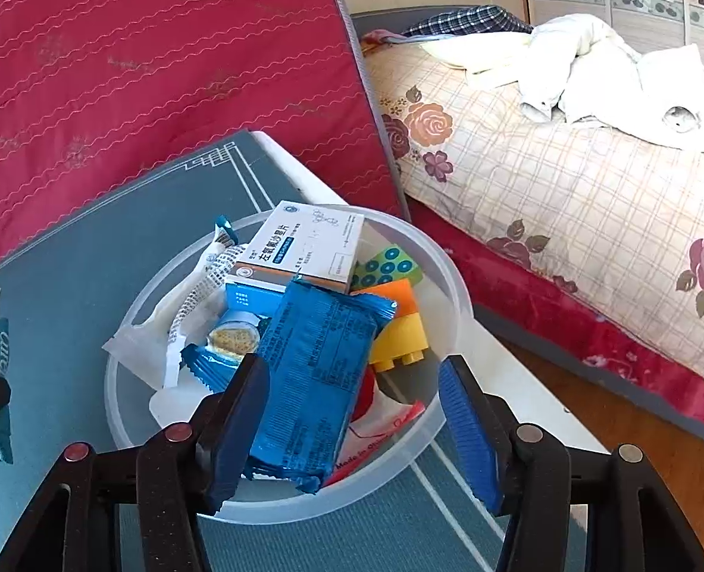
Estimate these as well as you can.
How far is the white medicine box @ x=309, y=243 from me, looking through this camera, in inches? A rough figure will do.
9 in, roughly.
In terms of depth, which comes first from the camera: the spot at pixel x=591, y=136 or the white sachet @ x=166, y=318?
That's the white sachet @ x=166, y=318.
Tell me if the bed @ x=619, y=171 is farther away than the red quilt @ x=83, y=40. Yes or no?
yes
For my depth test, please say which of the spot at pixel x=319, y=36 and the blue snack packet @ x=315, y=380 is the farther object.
The spot at pixel x=319, y=36 is further away.
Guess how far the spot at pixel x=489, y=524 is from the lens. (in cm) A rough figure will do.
Its depth is about 13 cm.
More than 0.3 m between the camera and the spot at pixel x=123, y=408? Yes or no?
no
